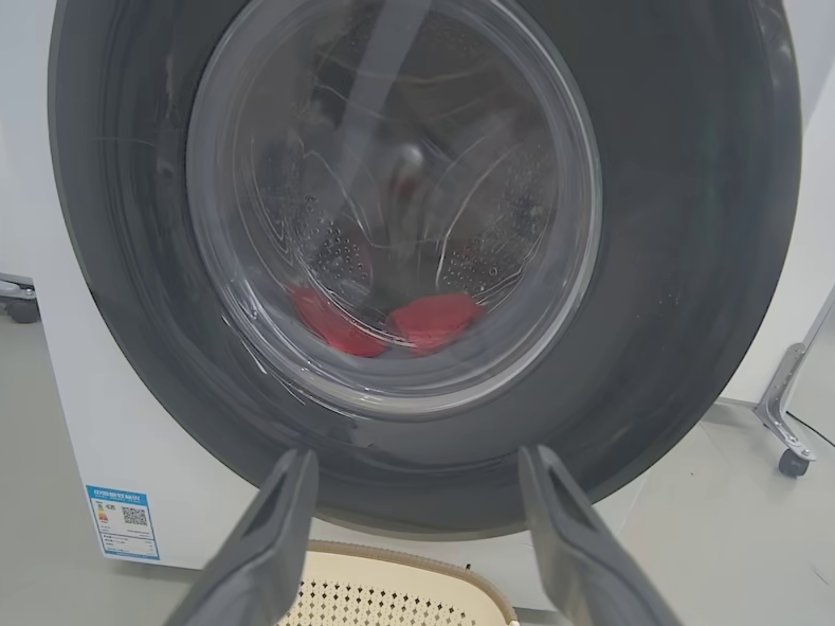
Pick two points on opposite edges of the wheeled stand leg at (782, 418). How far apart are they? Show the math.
Actual span ≈ 22.1 cm
Endpoints: (778, 367), (788, 476)
Span in the image = √((788 - 778)² + (476 - 367)²) = 109 px
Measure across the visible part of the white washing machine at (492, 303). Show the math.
Actual span ≈ 53.0 cm
Endpoints: (40, 303), (767, 303)
Span in the image = 767 - 40 = 727 px
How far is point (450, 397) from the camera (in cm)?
43.1
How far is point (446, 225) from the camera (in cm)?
42.5
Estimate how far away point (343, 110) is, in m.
0.381
